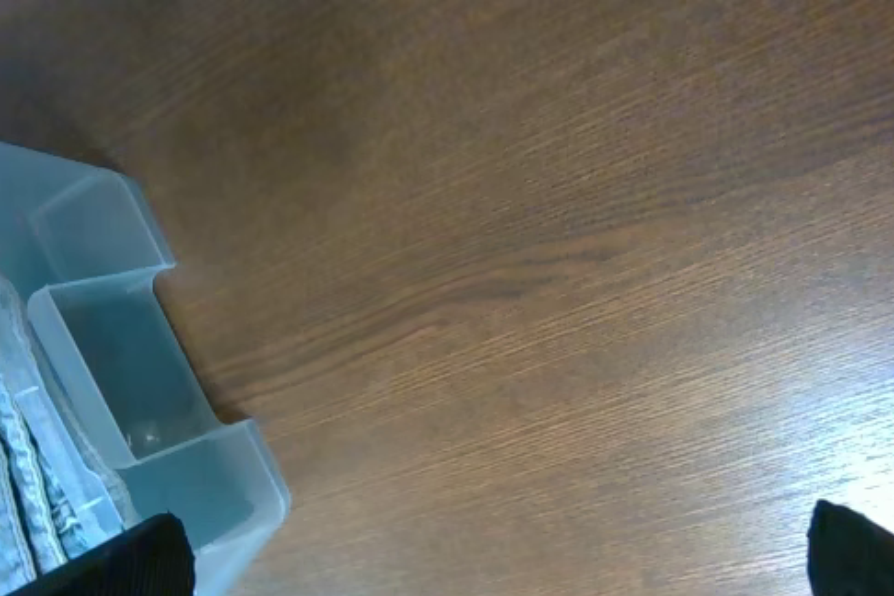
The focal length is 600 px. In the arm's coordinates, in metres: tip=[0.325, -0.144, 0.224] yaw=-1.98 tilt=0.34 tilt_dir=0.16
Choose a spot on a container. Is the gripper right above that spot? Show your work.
Container: at (32, 217)
Where the gripper would land: (558, 332)
Gap right in the picture ≈ -0.323 m
Gap up in the picture ≈ 0.064 m
Picture right, in the arm's axes = (cos(yaw), sin(yaw)) = (cos(-1.98), sin(-1.98)) = (-0.398, -0.917)
Picture up, in the arm's axes = (-sin(yaw), cos(yaw)) = (0.917, -0.398)
Move = gap right × picture right + gap up × picture up = -0.323 × (-0.398, -0.917) + 0.064 × (0.917, -0.398) = (0.187, 0.271) m
New position = tip + move = (0.325, -0.144) + (0.187, 0.271) = (0.512, 0.127) m
Length of the move = √(0.187² + 0.271²) = 0.329 m
Lined up (within 0.02 m)? 0.329 ≥ 0.02, so no
